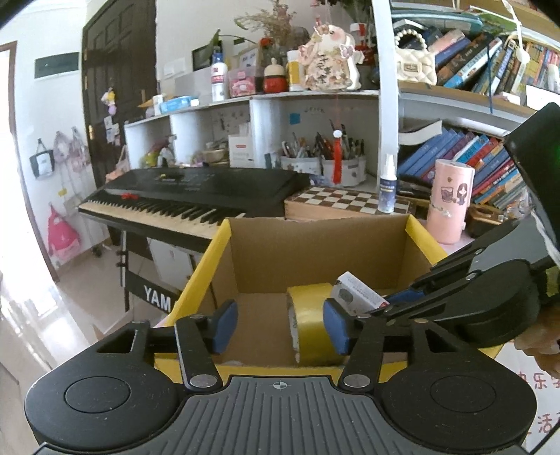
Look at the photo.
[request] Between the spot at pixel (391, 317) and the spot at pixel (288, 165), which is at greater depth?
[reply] spot at pixel (288, 165)
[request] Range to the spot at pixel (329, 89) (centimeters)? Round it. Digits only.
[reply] 54
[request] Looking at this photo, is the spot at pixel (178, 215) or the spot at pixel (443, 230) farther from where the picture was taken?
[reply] spot at pixel (178, 215)
